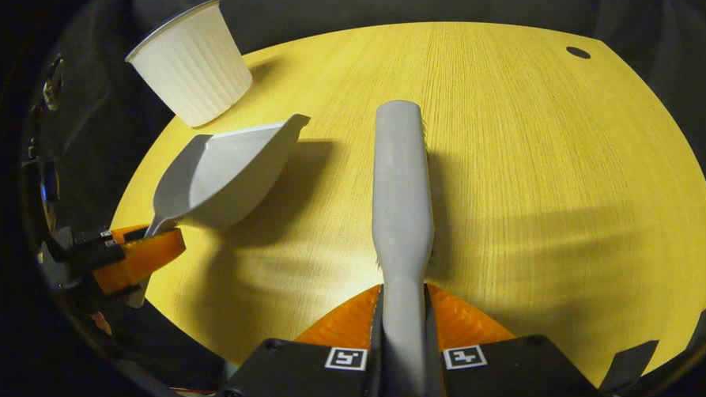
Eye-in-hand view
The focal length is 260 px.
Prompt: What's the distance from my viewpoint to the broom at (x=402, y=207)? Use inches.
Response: 4.5 in

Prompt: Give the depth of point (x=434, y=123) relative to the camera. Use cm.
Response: 22.0 cm

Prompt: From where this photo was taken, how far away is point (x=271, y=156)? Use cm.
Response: 17.5 cm

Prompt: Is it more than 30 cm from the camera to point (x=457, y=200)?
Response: nope

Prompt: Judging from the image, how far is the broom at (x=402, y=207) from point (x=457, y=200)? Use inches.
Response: 3.3 in

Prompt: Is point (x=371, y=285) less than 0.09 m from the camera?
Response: nope

